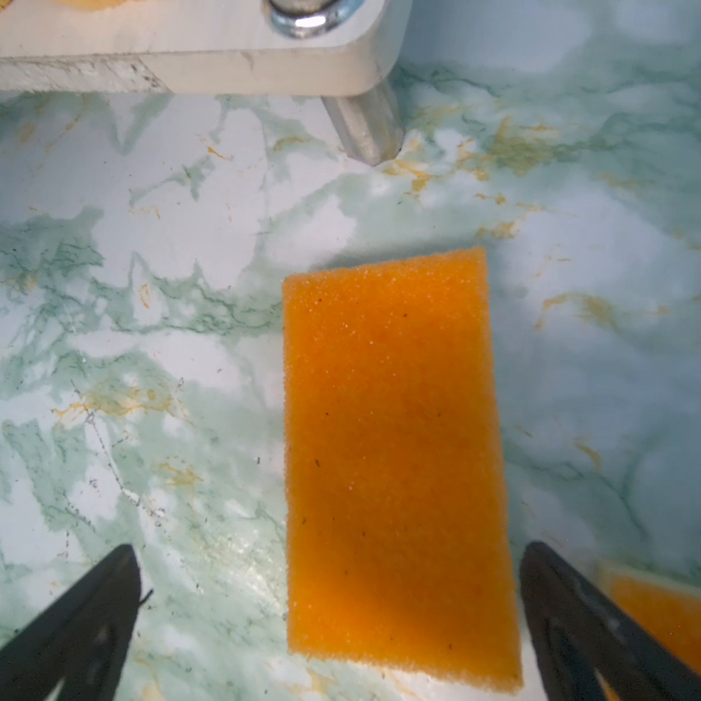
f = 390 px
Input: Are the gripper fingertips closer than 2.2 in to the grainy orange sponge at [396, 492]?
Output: yep
